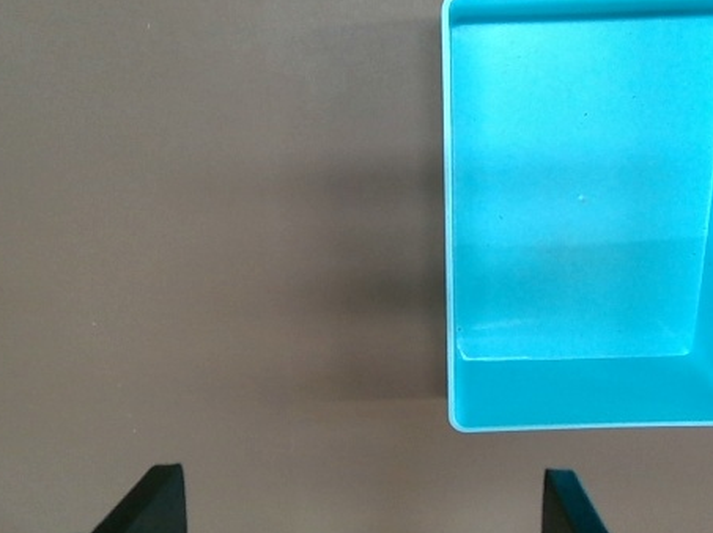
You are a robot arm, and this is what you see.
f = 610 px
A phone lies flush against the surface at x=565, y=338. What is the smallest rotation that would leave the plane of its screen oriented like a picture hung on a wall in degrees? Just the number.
89
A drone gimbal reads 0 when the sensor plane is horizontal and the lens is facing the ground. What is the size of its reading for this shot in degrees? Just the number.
19
